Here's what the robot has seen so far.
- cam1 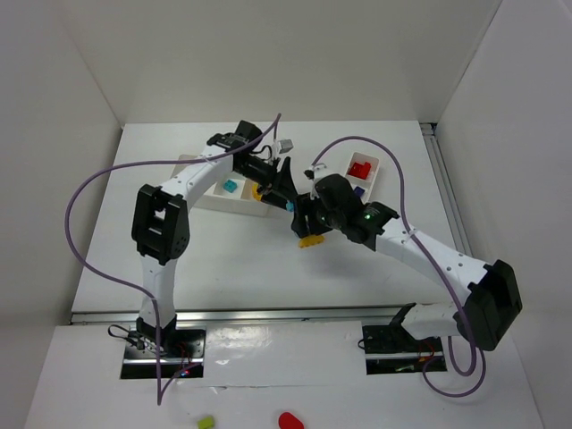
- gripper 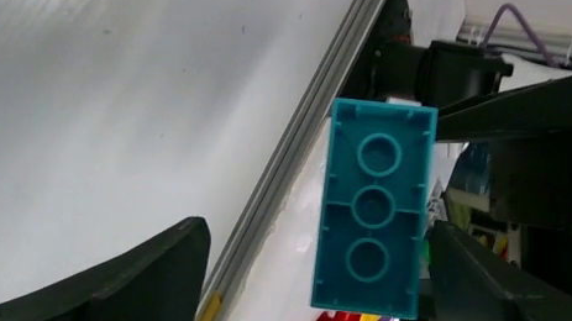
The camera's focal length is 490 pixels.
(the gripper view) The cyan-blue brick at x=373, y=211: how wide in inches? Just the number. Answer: 1.3
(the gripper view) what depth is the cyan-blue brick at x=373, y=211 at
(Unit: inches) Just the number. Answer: 6.0
